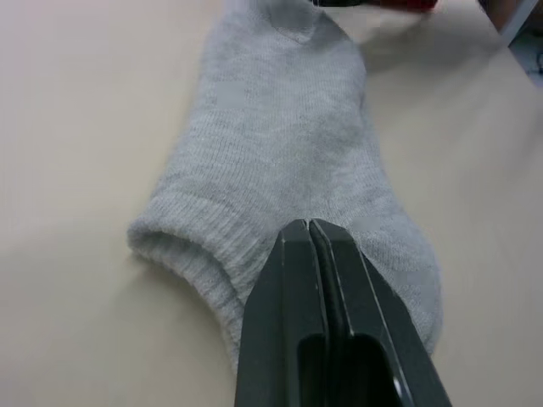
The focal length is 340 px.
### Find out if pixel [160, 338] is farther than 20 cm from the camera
no

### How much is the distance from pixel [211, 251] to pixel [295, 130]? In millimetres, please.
Close to 63 mm.

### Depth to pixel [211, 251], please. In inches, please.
Looks like 3.3 in.

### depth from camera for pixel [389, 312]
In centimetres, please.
That's 6.1 cm.

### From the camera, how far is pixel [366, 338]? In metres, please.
Depth: 0.056 m.

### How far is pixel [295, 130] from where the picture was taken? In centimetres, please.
The depth is 12.6 cm.

